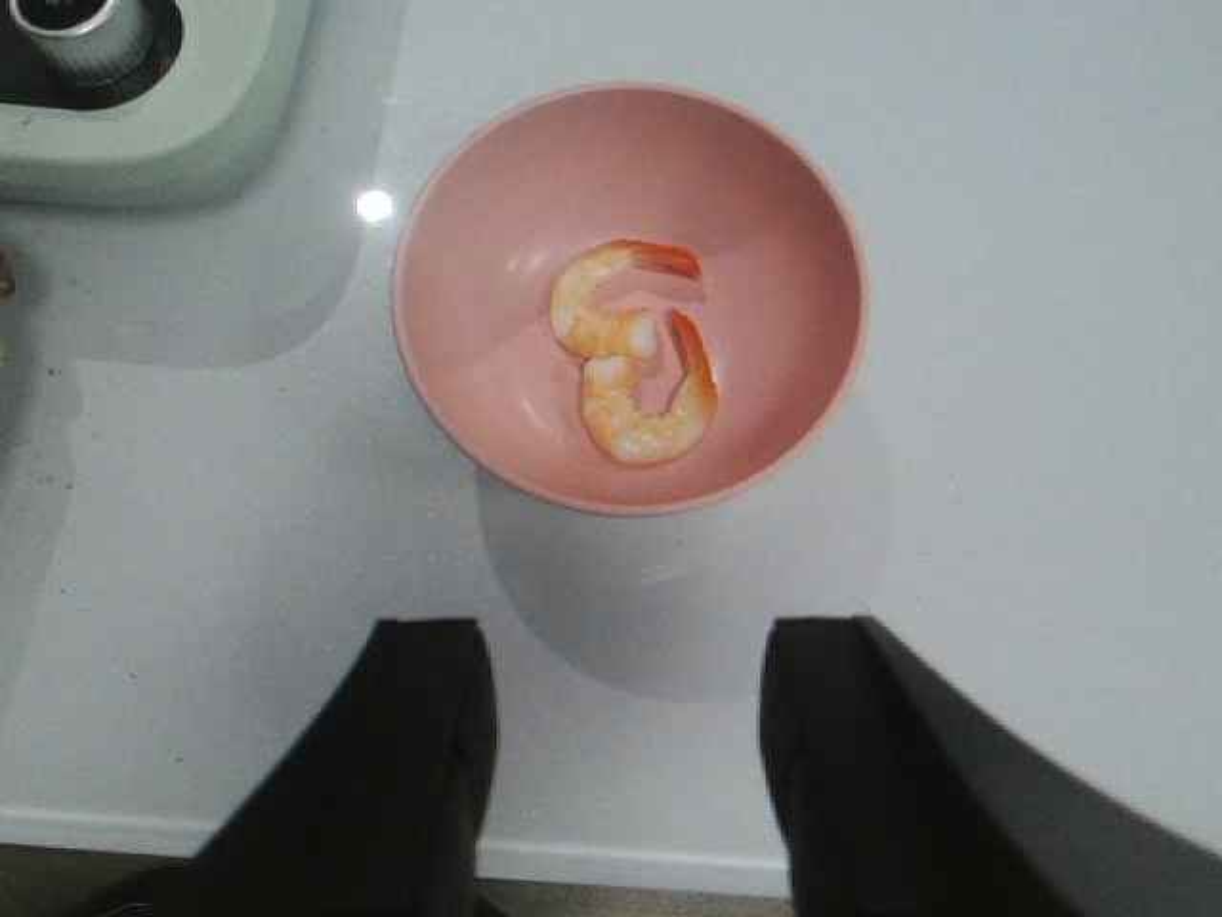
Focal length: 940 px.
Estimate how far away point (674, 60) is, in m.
0.365
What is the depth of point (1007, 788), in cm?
7.7
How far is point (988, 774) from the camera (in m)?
0.079
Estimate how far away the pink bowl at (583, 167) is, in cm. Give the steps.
True span ≈ 13.2 cm
Edges: (471, 138), (788, 456)
Span in pixels = √((788 - 471)² + (456 - 138)²) = 449 px
Distance from the camera = focal length × true span / span in pixels = 940 × 13.2 / 449 = 27.6 cm
